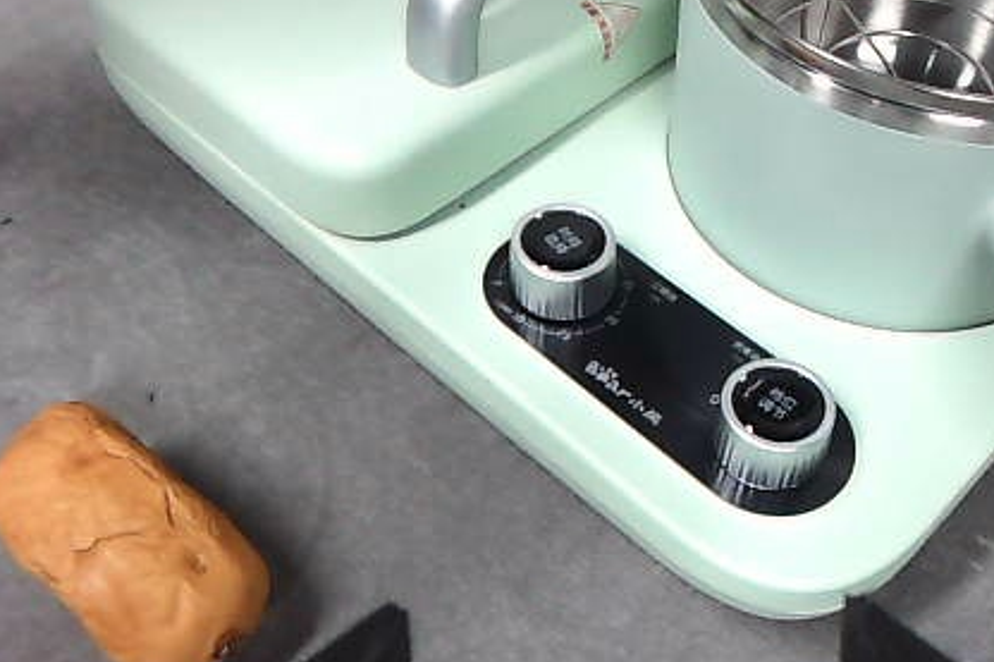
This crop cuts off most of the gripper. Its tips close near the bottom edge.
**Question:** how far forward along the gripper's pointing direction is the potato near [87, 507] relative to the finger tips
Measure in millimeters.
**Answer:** The potato near [87, 507] is 162 mm ahead.

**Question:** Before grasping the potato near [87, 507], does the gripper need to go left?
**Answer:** Yes.

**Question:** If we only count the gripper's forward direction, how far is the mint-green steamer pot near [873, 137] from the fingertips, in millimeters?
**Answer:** Close to 189 mm.

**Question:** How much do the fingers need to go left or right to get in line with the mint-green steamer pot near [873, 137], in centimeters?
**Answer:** Maybe 6.6 cm right.

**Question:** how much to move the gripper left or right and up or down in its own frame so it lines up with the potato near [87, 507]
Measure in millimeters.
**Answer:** Move 149 mm left and 69 mm down.

